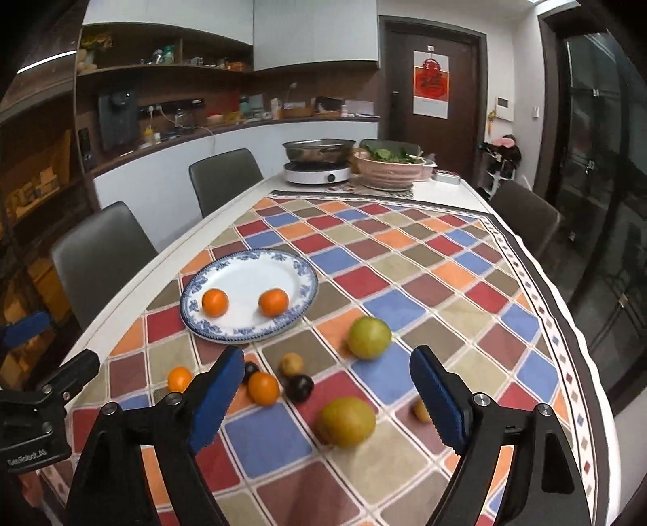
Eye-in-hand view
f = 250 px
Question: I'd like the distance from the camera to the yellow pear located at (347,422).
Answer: about 17.7 cm

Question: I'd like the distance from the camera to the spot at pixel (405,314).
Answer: about 33.3 cm

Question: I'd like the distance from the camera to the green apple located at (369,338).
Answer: about 25.3 cm

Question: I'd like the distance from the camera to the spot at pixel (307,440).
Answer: about 20.0 cm

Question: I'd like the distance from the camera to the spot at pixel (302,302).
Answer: about 33.9 cm

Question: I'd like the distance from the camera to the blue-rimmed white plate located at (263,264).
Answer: about 42.8 cm

